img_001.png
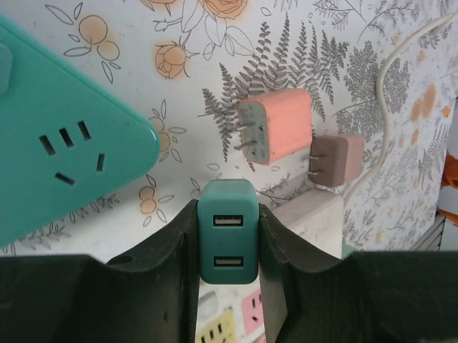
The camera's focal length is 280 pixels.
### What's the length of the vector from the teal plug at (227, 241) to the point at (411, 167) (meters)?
0.391 m

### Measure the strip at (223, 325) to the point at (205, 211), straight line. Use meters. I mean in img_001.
0.101 m

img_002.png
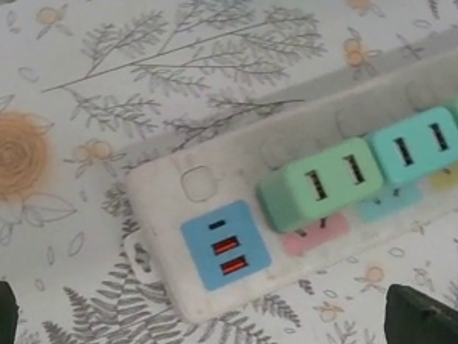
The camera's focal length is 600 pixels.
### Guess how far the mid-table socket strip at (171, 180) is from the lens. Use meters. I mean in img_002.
0.281 m

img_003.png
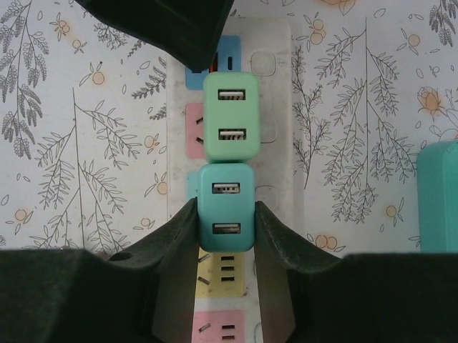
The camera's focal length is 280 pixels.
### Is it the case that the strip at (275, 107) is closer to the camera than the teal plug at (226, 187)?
no

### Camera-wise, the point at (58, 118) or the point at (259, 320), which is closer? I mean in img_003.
the point at (259, 320)

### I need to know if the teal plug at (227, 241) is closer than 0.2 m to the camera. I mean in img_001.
yes

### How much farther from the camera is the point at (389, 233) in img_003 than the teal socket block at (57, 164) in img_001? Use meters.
0.114 m

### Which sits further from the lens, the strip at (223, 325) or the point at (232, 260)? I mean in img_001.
the strip at (223, 325)

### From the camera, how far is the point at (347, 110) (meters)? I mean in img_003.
0.210 m

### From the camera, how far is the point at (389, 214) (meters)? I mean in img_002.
0.299 m

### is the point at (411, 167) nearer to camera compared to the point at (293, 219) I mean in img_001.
no

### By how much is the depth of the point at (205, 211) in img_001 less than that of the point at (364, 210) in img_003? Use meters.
0.092 m

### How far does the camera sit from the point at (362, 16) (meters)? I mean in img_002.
0.356 m

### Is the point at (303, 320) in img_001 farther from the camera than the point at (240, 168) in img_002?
no

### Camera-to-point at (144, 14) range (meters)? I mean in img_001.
0.136 m

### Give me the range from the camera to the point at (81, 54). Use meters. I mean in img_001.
0.123 m

